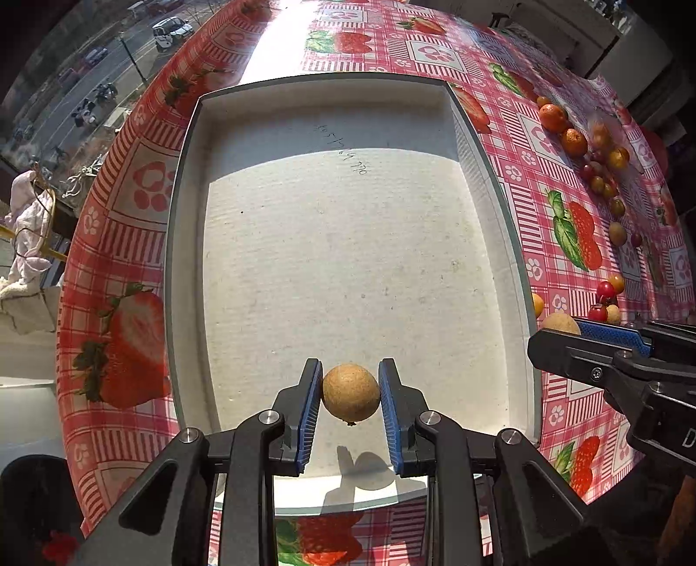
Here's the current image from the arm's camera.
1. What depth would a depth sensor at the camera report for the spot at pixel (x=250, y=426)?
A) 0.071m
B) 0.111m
A) 0.071m
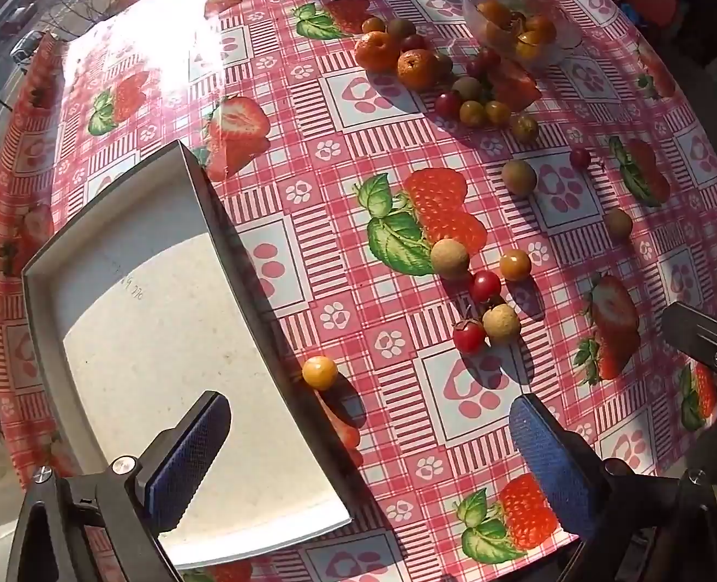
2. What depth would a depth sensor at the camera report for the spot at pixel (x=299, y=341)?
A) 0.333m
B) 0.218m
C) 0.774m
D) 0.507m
B) 0.218m
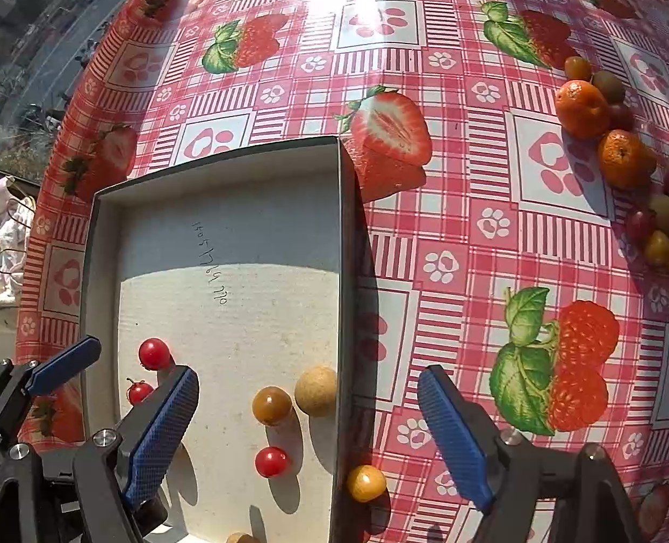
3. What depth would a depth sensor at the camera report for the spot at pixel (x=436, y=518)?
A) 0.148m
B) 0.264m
A) 0.148m
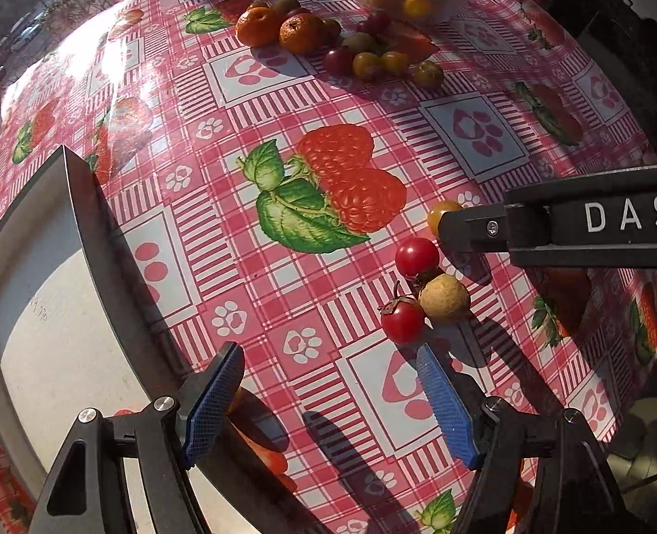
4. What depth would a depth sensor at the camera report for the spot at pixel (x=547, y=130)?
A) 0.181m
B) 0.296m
A) 0.181m
